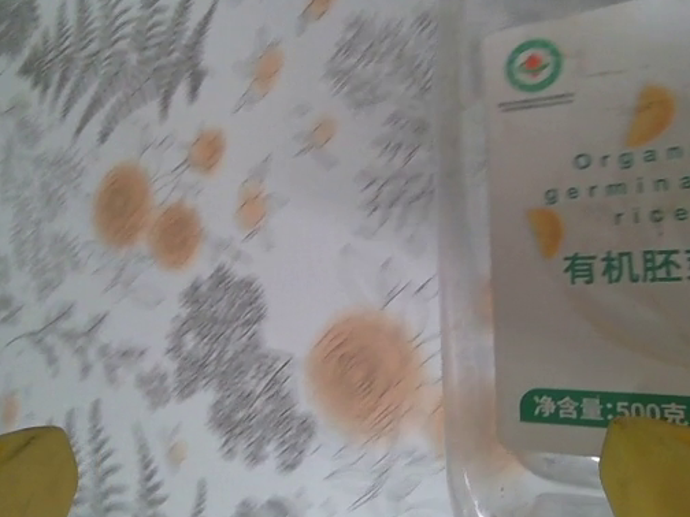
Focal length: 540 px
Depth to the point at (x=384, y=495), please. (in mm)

The camera is 173 mm from the point at (x=384, y=495).

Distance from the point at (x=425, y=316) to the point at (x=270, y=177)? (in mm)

Somewhere around 83 mm.

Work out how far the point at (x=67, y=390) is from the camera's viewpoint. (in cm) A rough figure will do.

It's about 26 cm away.

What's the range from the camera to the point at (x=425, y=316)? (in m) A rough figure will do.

Its depth is about 0.17 m.

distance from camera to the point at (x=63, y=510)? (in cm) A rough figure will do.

About 9 cm from the camera.

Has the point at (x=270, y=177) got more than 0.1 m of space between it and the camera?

Yes.

